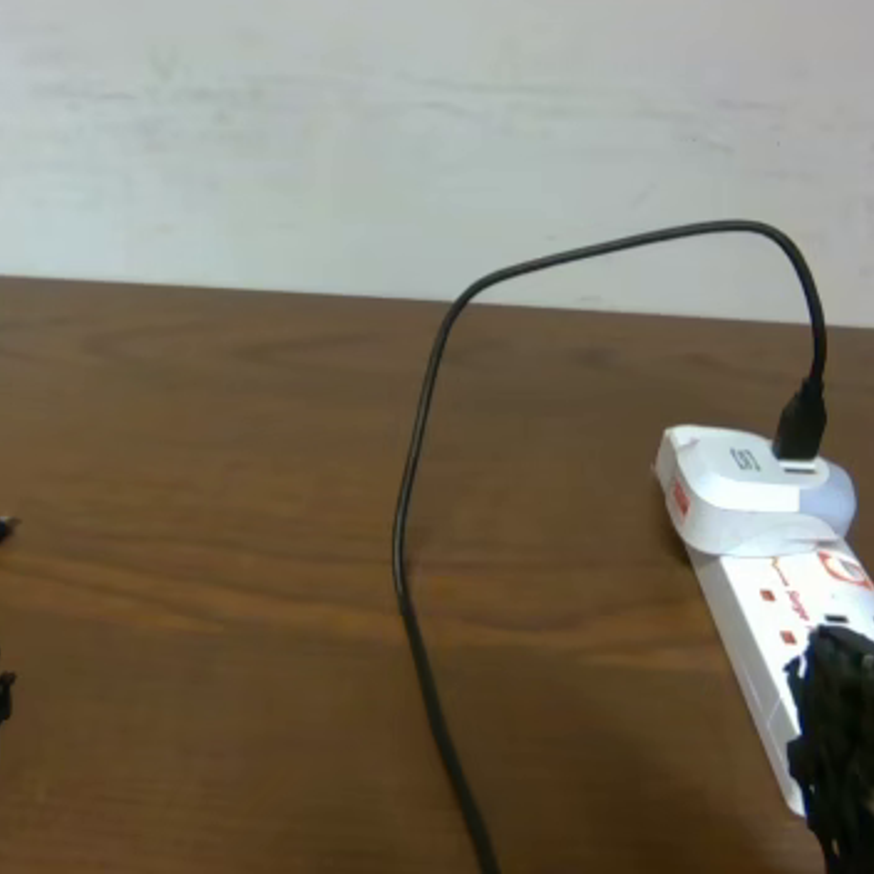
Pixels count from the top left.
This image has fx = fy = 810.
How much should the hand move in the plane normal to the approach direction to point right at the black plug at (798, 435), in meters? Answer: right: 0.18, down: 0.08
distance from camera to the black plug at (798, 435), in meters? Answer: 0.35
